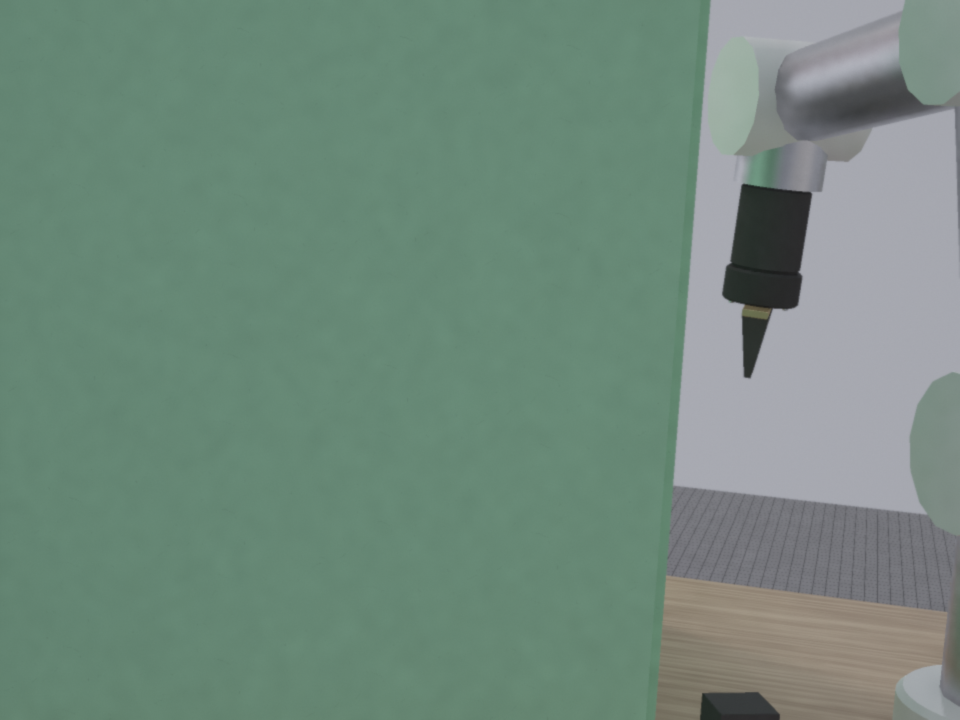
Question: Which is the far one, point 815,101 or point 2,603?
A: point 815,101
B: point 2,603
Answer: A

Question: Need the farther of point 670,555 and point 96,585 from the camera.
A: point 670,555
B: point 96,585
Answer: A

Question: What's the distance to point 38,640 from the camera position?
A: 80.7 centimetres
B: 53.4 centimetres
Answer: A

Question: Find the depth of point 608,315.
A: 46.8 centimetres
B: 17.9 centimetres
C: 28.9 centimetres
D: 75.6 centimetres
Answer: D

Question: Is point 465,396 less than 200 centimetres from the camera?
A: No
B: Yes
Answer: B

